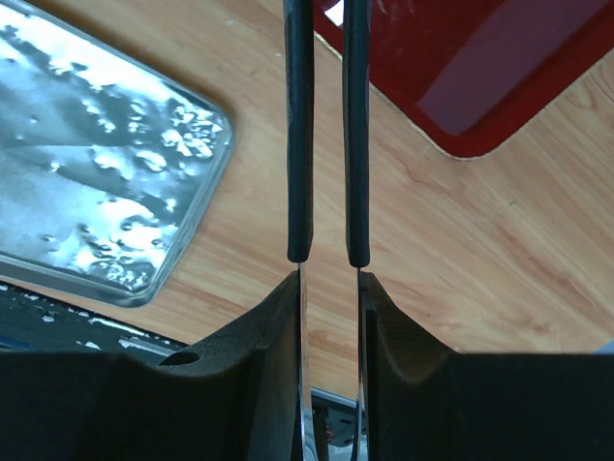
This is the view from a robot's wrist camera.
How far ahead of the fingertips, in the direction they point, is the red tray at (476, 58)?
About 15.6 cm

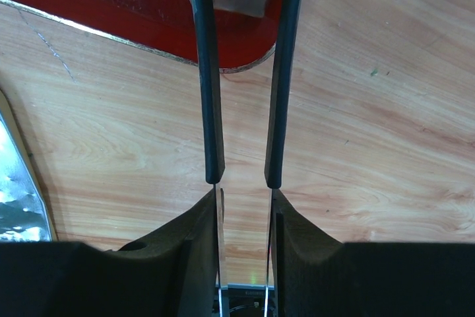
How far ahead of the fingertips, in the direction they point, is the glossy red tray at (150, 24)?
About 5.7 cm

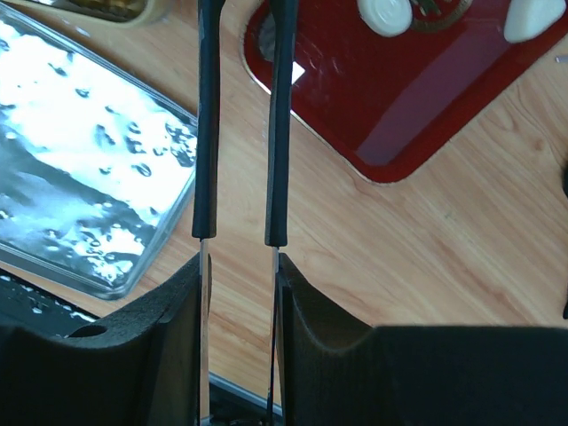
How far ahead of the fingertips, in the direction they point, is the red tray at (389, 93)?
About 16.5 cm

